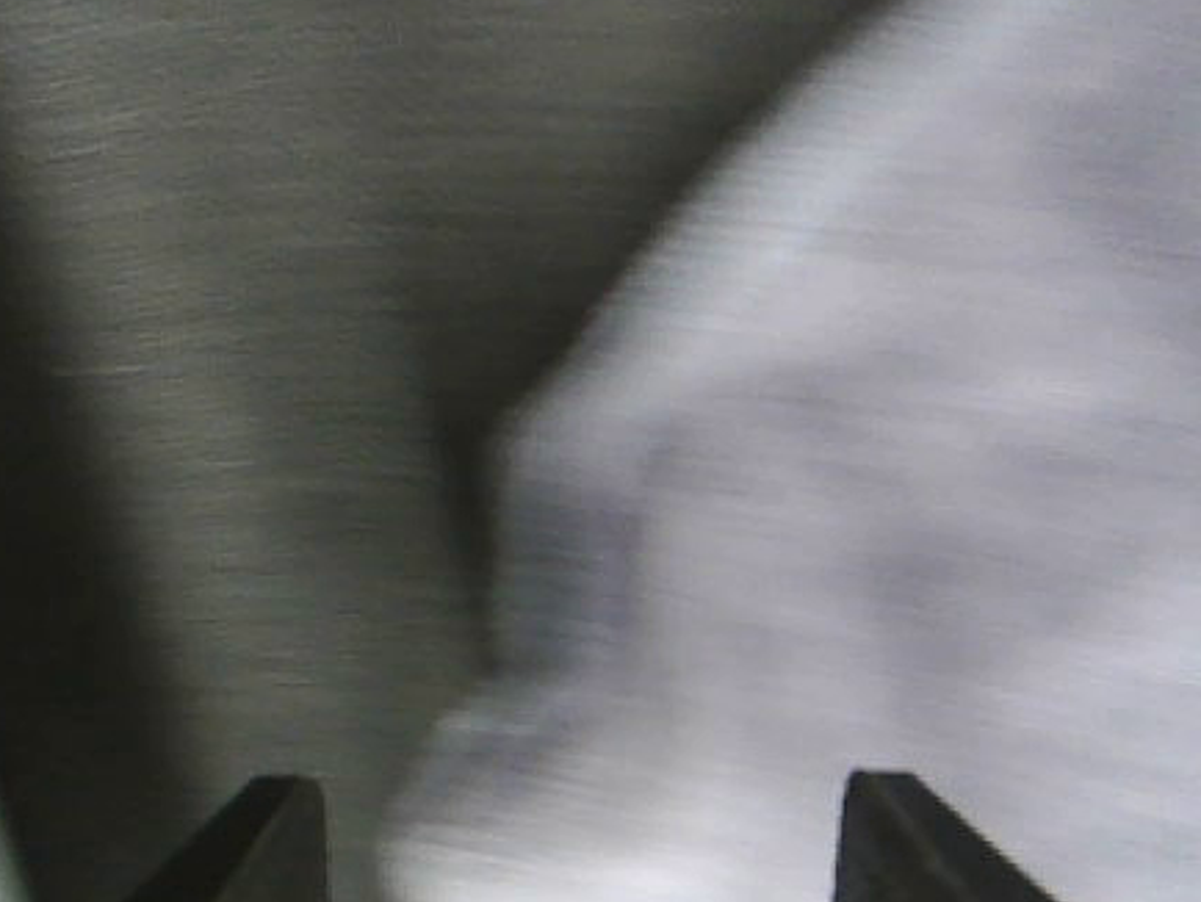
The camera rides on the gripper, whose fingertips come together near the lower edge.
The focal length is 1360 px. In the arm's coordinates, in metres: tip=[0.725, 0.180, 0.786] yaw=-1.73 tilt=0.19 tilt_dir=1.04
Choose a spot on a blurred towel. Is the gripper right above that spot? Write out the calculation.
Blurred towel: at (1022, 466)
Spot straight below the gripper: (647, 637)
Error right in the picture ~ 0.043 m
Error up in the picture ~ 0.025 m
Picture right, in the arm's axes = (cos(yaw), sin(yaw)) = (cos(-1.73), sin(-1.73)) = (-0.159, -0.987)
Picture up, in the arm's axes = (-sin(yaw), cos(yaw)) = (0.987, -0.159)
Move = error right * picture right + error up * picture up = 0.043 * (-0.159, -0.987) + 0.025 * (0.987, -0.159) = (0.018, -0.046) m
Goal = tip + move = (0.725, 0.180) + (0.018, -0.046) = (0.743, 0.134) m
Distance to move = sqrt(0.018**2 + (-0.046)**2) = 0.049 m
Lined up (within 0.02 m)? 0.049 >= 0.02, so no
